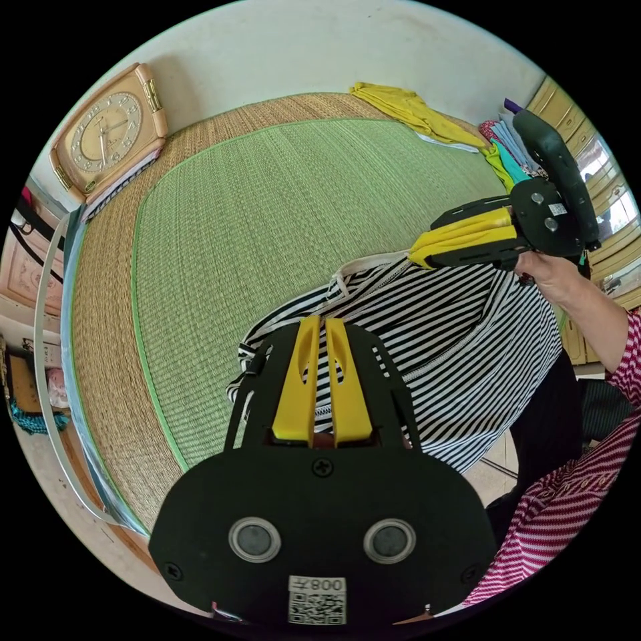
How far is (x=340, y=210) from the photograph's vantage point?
31.9 centimetres

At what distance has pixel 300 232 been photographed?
305mm

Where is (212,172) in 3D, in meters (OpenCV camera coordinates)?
(-0.278, -0.379, 0.319)

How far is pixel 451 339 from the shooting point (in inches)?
10.81

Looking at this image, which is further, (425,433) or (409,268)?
(409,268)

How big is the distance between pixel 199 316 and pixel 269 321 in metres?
0.123

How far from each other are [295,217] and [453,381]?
0.401 metres

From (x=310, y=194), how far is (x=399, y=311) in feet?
0.933

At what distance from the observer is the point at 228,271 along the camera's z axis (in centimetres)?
28.3

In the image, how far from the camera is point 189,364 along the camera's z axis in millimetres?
251

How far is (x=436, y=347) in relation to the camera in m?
0.269

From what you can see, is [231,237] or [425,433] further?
[231,237]

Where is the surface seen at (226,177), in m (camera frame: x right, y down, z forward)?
(-0.229, -0.346, 0.318)

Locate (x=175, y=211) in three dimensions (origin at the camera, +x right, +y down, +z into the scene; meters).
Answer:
(-0.341, -0.261, 0.295)

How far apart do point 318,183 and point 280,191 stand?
8.2 cm

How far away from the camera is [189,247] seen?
0.932 ft

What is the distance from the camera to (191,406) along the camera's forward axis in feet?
0.783

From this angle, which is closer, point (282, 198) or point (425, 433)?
point (425, 433)

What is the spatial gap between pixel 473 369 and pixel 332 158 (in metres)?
0.550

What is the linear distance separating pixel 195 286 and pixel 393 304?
33.4cm

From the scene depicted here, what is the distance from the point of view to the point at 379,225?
12.62 inches
